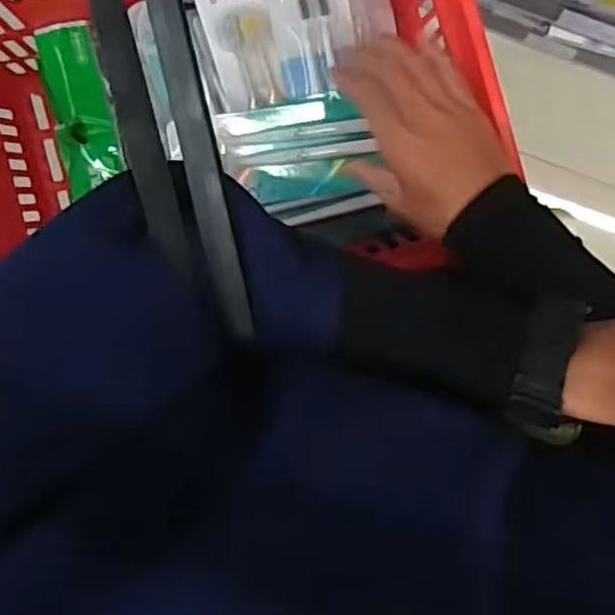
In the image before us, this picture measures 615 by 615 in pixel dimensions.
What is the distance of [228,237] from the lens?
359mm

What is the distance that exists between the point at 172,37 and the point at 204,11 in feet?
0.644

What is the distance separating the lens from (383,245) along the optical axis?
52.7 centimetres

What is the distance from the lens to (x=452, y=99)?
1.433ft

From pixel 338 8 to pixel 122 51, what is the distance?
0.226 metres

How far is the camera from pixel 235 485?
0.909 feet

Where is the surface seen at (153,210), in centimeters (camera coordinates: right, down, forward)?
(-7.6, -5.0, 35.9)

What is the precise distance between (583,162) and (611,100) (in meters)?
0.152

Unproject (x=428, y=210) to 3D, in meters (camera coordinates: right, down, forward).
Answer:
(0.075, -0.062, 0.440)

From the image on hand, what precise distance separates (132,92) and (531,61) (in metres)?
1.364

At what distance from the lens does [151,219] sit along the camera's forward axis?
0.359 meters

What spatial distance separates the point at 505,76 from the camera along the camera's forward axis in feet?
5.019

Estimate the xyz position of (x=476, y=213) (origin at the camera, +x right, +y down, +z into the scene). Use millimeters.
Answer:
(106, -61, 441)

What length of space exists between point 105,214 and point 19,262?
0.056m

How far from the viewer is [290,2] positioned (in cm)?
50.4

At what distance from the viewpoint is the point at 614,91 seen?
1.430m

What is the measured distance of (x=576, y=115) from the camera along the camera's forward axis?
150.7cm
